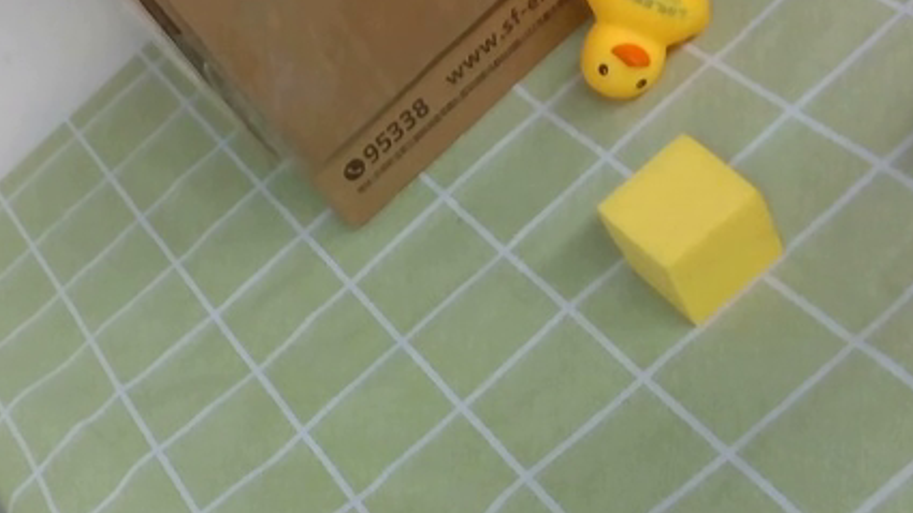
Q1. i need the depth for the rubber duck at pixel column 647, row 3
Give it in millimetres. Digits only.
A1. 449

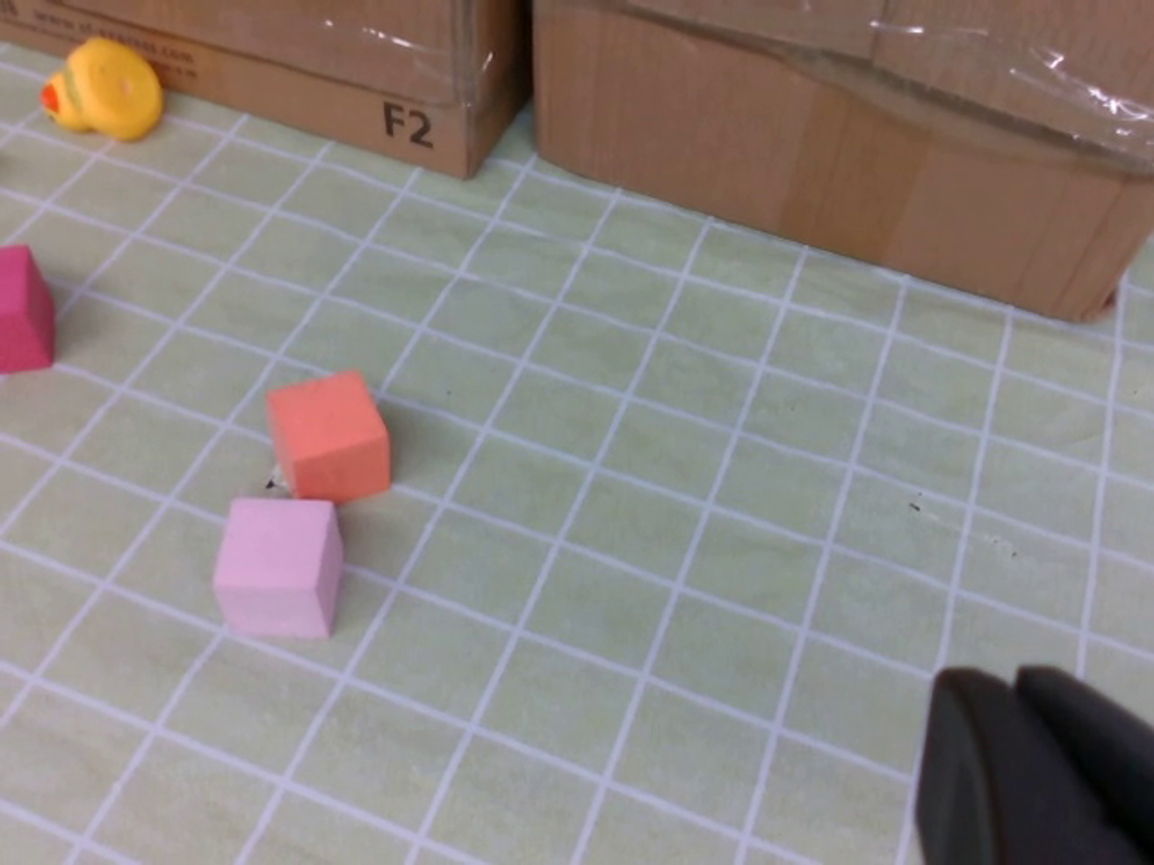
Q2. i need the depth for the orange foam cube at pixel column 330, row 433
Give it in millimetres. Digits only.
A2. 404

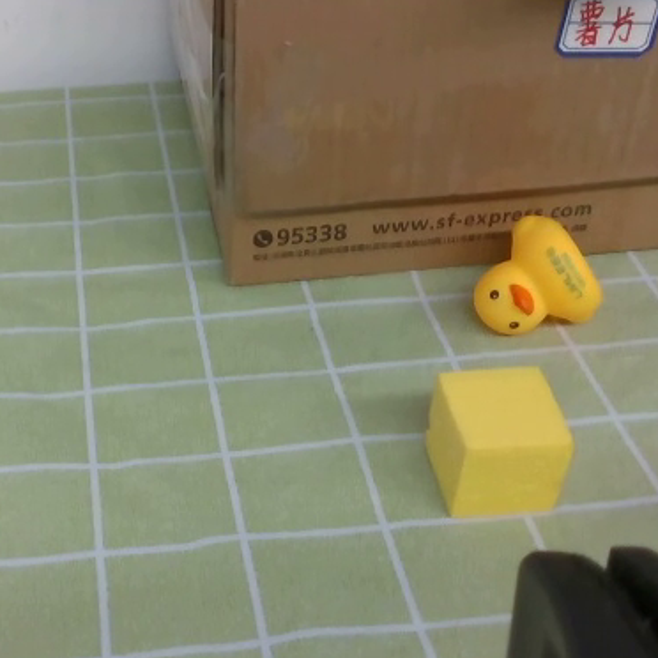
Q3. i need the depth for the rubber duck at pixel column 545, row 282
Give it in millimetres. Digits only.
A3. 427

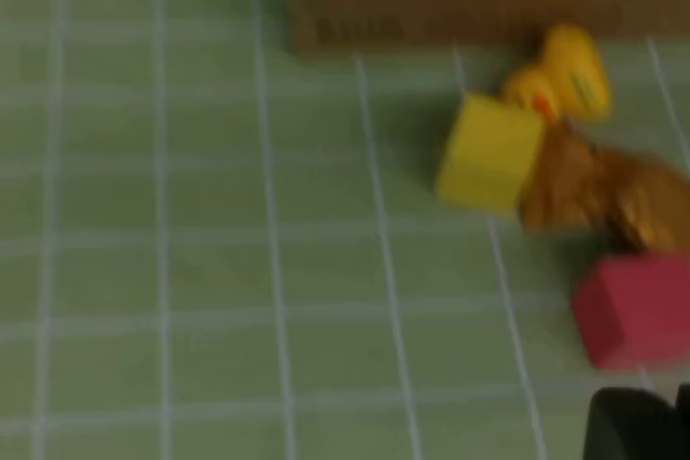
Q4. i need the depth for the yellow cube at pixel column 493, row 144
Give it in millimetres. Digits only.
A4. 432

